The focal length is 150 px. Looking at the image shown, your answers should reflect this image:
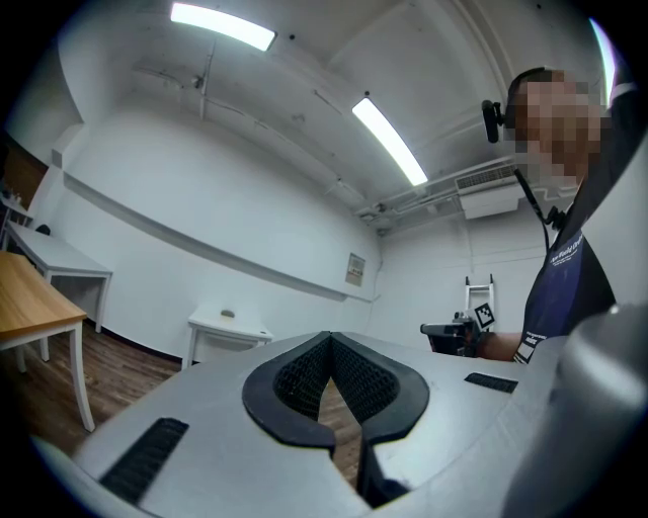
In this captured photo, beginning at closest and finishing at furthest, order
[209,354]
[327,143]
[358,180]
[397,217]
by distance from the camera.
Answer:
1. [209,354]
2. [327,143]
3. [358,180]
4. [397,217]

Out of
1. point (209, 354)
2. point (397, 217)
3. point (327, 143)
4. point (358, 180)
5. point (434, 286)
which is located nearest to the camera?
point (209, 354)

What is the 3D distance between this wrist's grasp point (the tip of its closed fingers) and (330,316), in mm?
2818

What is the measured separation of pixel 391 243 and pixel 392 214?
0.74 meters

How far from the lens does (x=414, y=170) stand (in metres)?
1.61

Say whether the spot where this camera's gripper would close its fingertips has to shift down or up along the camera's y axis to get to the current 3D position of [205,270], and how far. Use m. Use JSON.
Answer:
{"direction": "down", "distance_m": 0.108}

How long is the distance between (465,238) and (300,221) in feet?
9.48

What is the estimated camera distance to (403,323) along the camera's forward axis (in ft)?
8.37

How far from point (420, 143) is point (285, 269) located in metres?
2.72

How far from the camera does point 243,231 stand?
1.85 meters

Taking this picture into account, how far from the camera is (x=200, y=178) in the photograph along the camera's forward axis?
1.53 metres

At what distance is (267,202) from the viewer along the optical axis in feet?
6.88

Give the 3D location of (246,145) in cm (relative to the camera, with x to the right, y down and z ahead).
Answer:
(-126.5, -179.1, 193.3)

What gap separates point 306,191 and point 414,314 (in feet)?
9.59

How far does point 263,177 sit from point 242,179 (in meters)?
0.33

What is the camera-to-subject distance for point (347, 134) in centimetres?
186.4

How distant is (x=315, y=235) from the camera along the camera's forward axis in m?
2.54

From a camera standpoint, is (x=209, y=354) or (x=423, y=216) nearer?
(x=209, y=354)

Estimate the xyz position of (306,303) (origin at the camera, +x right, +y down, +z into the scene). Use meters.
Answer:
(-0.338, 0.753, 2.481)

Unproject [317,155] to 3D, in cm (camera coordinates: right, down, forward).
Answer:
(-14.9, -168.8, 222.8)

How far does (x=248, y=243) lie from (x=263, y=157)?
1450 millimetres

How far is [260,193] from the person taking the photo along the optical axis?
6.697ft

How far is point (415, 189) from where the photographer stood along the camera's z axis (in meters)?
2.14

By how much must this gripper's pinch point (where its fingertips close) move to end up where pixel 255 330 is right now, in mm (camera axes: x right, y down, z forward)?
(-790, 747, 1399)

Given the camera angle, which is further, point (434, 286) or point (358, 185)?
point (358, 185)

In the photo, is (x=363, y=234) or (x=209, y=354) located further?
(x=363, y=234)

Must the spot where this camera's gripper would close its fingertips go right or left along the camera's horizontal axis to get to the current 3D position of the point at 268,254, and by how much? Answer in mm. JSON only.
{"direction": "left", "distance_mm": 804}
